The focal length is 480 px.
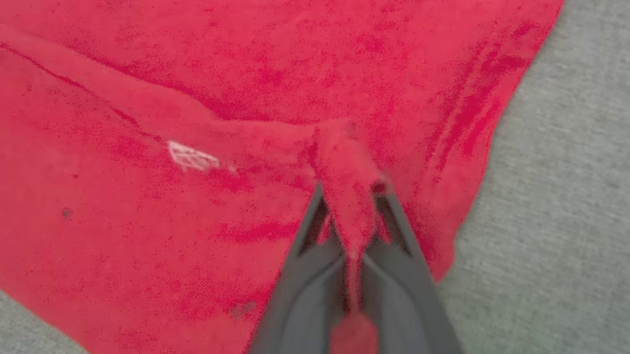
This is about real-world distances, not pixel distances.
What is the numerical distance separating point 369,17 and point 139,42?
87 mm

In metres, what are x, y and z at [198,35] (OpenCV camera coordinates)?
(-0.044, -0.054, 0.179)

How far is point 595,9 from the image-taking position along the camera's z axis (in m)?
0.161

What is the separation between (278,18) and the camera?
6.92 inches

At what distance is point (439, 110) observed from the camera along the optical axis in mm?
151

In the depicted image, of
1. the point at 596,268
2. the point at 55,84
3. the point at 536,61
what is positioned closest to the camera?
the point at 596,268

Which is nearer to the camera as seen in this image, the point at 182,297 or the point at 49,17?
the point at 182,297

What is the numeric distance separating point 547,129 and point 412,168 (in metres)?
0.047

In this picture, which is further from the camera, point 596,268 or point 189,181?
point 189,181

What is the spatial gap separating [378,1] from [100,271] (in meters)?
0.132

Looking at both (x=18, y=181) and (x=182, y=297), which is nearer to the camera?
(x=182, y=297)

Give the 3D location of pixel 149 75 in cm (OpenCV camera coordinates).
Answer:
(-6.1, -3.8, 17.7)

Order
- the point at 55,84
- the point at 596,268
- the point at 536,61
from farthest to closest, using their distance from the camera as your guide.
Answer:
the point at 55,84, the point at 536,61, the point at 596,268

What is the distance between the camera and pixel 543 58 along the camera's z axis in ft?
0.514

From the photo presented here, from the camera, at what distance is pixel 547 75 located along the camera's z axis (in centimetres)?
15.5

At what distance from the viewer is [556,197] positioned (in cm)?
14.1

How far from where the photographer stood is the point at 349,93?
161 millimetres

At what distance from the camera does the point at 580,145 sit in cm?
14.5

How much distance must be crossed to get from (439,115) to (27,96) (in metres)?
0.149

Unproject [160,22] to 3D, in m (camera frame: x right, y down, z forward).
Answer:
(-0.059, -0.060, 0.184)

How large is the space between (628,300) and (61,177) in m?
0.185

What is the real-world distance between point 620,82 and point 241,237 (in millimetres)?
135

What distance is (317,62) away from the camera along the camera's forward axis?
167 mm
